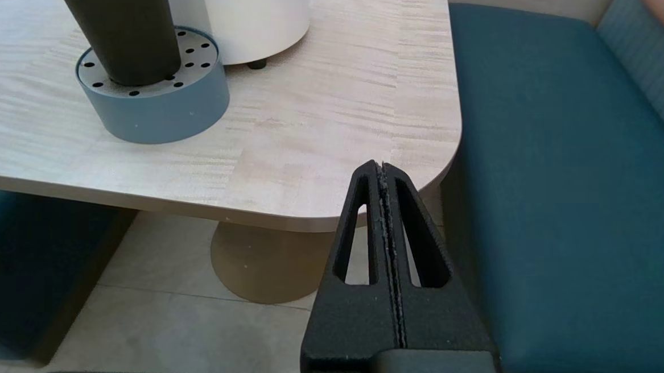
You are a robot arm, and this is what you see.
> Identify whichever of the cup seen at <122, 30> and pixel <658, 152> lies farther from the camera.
Pixel <658, 152> sits farther back.
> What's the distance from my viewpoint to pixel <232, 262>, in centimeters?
It's roughly 113 centimeters from the lens.
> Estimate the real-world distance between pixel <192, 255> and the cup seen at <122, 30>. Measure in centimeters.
Best guess: 98 centimeters.
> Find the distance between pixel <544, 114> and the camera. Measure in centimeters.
It's roughly 85 centimeters from the lens.
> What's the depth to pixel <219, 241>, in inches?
Roughly 46 inches.
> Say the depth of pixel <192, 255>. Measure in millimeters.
It's 1155 millimeters away.
